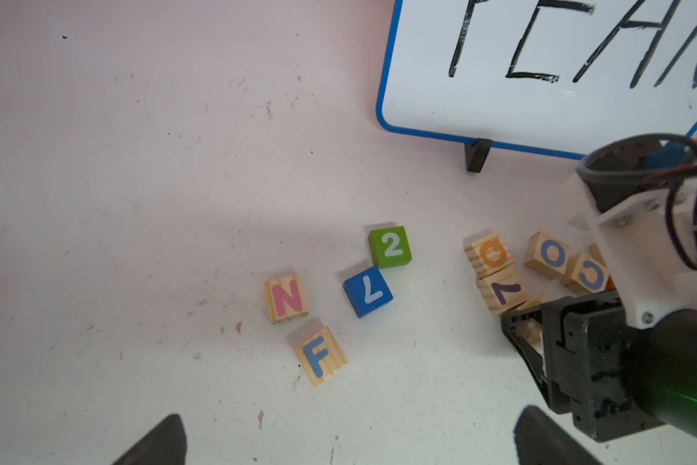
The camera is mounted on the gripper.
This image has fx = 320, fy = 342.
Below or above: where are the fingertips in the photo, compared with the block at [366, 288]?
In the photo, the fingertips are below the block at [366, 288].

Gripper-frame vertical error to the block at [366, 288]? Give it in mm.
Move the gripper 49 millimeters down.

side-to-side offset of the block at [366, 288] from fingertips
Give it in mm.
For the block at [366, 288]: 23 millimeters right.

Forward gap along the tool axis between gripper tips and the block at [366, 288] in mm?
Close to 150 millimeters.

